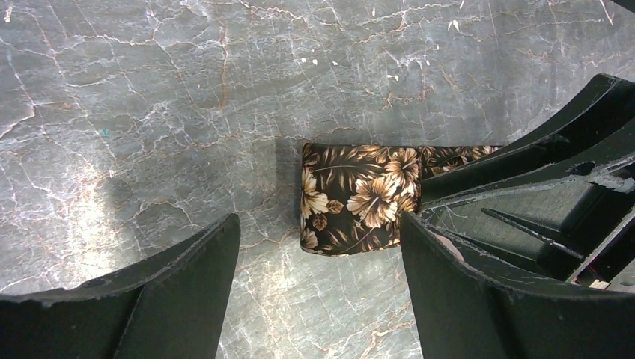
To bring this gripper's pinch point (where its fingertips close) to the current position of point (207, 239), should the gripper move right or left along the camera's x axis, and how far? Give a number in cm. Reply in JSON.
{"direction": "left", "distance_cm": 3.7}

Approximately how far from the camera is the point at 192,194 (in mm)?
164

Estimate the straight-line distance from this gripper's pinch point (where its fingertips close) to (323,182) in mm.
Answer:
20

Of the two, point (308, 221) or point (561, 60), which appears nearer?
point (308, 221)

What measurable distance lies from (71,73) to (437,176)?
0.193 metres

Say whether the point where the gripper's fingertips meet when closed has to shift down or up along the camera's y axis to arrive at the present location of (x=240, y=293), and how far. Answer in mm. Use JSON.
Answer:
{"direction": "down", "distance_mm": 44}

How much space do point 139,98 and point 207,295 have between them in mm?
101

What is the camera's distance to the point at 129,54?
5.84 inches

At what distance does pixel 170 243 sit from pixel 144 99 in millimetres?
71

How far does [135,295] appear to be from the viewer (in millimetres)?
66

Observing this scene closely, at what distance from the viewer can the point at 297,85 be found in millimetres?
186

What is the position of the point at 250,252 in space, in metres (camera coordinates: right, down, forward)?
(-0.040, 0.040, 0.179)

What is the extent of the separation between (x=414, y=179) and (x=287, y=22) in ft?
0.368

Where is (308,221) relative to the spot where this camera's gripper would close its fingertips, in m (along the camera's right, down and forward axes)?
(-0.005, 0.002, 0.014)

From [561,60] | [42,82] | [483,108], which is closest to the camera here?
[42,82]

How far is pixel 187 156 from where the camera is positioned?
16.2 cm

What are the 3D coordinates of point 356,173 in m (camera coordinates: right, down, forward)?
(0.016, -0.003, 0.157)

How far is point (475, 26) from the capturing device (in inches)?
9.85

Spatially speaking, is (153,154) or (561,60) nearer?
(153,154)

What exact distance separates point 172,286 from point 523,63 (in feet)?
1.043

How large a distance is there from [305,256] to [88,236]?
0.109m

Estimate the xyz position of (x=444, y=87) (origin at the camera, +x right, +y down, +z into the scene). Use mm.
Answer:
(90, -68, 238)

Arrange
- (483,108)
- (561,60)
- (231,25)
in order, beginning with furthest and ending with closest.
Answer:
1. (561,60)
2. (483,108)
3. (231,25)

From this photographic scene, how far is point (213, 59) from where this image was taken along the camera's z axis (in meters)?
0.165

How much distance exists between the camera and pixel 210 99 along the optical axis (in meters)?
0.165

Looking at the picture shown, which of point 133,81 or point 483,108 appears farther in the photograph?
point 483,108

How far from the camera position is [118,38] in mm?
146
